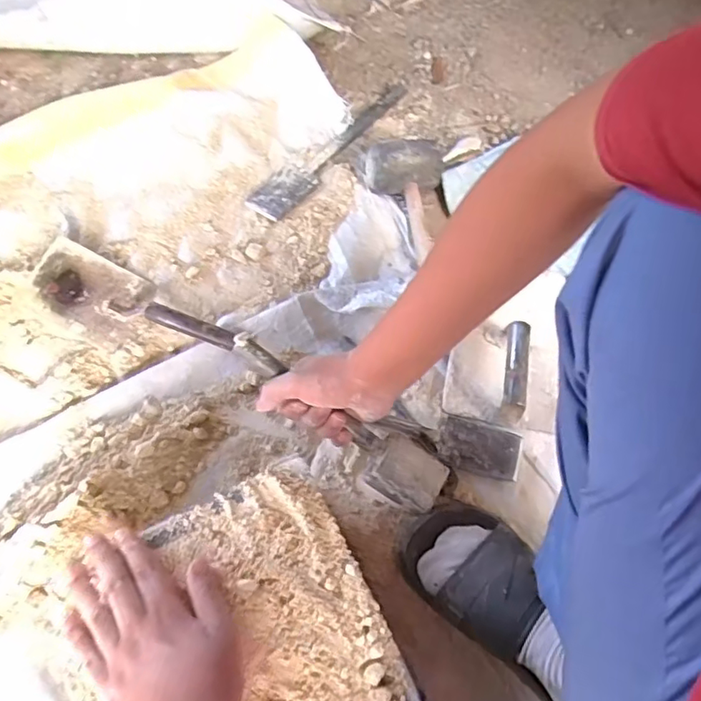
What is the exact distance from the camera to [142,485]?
0.608 meters

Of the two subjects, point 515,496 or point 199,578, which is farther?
point 515,496

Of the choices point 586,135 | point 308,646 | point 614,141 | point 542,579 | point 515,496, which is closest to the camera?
point 614,141

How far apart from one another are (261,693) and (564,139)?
1.478 feet

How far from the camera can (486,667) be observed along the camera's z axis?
55.9 cm

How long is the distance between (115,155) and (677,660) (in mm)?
865

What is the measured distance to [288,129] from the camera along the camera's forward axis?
0.845 meters

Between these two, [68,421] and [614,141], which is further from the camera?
[68,421]

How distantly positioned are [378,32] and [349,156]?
285 millimetres

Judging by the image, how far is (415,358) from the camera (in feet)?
1.644

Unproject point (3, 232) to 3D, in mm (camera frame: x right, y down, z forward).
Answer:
(-468, -160, 767)

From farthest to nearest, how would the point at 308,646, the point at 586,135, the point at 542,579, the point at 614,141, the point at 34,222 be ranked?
the point at 34,222, the point at 542,579, the point at 308,646, the point at 586,135, the point at 614,141

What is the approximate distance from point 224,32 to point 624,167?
792mm

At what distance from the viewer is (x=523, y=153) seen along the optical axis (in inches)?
14.42

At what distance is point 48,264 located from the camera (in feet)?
2.280

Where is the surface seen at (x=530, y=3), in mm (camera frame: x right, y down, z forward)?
(319, -615, 1007)

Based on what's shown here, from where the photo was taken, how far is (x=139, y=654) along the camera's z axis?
0.418 metres

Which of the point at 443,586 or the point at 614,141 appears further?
the point at 443,586

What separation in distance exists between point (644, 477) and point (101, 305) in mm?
639

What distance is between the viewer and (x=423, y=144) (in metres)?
0.773

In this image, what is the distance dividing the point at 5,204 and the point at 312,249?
17.02 inches

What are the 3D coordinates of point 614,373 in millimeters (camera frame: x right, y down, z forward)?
(136, 12, 292)

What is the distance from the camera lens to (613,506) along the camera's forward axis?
0.296 m
